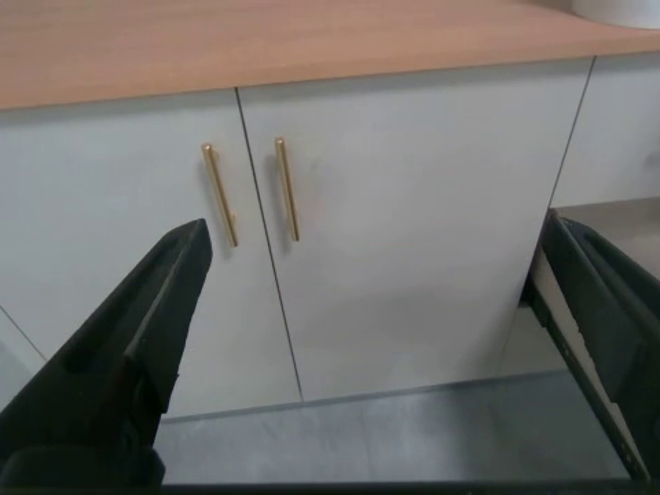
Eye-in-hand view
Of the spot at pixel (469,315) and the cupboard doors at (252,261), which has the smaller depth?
cupboard doors at (252,261)

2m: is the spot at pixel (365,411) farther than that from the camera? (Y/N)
N

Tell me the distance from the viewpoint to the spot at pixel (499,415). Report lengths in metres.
1.001

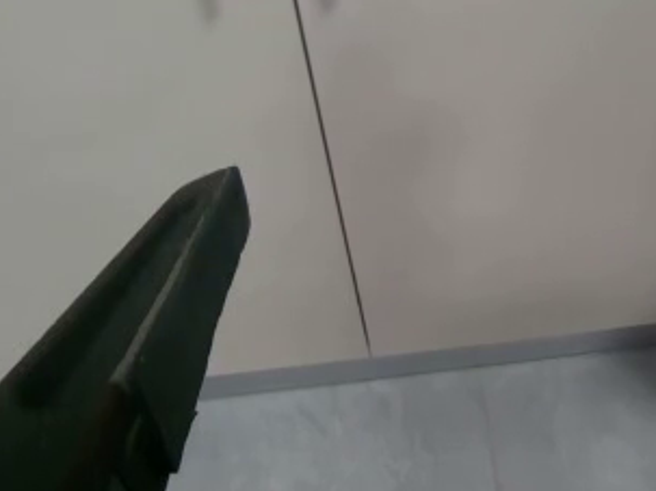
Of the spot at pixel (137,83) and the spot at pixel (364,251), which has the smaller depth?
spot at pixel (137,83)

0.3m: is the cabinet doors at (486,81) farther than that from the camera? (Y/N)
Y

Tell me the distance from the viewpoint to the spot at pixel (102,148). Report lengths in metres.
0.593

